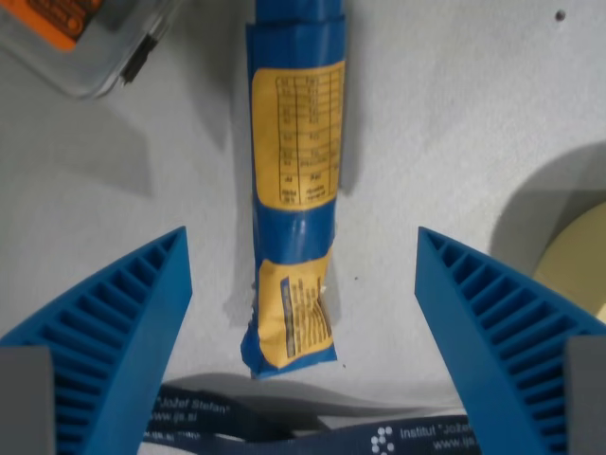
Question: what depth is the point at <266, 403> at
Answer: 27.8 centimetres

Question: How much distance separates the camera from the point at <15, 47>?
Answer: 18.8 centimetres

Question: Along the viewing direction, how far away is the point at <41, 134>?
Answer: 22.5 centimetres

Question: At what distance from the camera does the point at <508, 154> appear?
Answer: 23.5 centimetres

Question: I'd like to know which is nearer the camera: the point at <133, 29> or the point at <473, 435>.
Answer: the point at <133, 29>

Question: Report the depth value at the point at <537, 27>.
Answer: 21.6 centimetres

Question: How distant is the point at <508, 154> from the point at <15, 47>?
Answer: 18.5 centimetres

